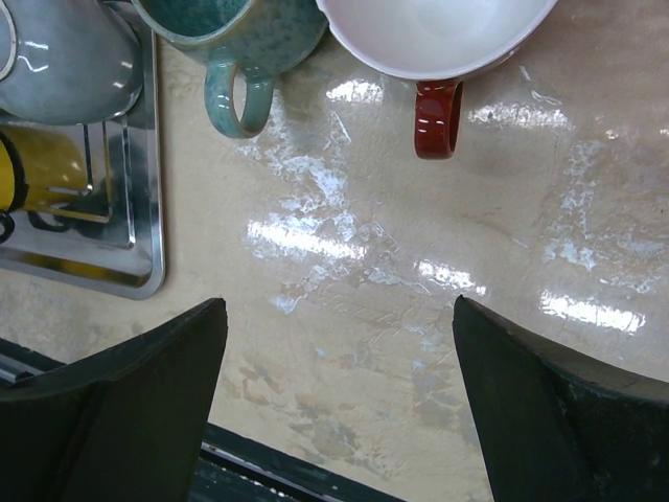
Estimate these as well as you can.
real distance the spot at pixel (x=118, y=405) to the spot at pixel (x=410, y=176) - 226 millimeters
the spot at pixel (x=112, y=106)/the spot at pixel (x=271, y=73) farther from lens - the spot at pixel (x=112, y=106)
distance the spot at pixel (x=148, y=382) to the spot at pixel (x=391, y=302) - 219 millimeters
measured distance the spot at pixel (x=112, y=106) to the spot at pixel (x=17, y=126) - 154 millimeters
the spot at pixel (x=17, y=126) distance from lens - 378 millimeters
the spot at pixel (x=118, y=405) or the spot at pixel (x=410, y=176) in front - the spot at pixel (x=118, y=405)
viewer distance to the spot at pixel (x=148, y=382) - 91 millimeters
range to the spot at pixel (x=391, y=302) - 295 millimeters
